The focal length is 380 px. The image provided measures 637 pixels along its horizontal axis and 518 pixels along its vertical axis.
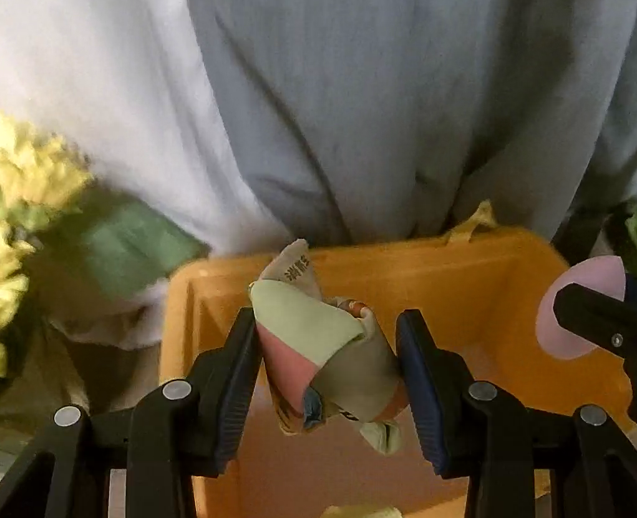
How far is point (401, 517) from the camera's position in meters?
0.13

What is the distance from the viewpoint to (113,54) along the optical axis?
0.18m

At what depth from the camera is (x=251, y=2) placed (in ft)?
0.64

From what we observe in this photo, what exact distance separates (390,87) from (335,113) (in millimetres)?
40

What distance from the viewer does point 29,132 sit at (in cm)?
18.2

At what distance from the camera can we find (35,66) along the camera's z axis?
16.6 cm

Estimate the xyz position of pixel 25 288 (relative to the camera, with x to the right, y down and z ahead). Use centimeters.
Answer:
(-12.6, 1.6, 13.0)

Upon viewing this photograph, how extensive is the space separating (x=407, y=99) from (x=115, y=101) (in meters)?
0.19

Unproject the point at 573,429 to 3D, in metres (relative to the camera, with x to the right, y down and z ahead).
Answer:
(0.052, 0.037, 0.062)

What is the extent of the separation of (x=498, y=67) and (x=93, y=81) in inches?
11.30

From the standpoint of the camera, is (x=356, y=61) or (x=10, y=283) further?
(x=356, y=61)

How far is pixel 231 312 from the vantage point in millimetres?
267

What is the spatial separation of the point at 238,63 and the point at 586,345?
11.20 inches

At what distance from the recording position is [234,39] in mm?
232

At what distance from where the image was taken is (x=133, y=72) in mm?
195

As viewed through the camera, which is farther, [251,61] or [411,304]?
[411,304]

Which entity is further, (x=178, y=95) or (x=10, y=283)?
(x=178, y=95)
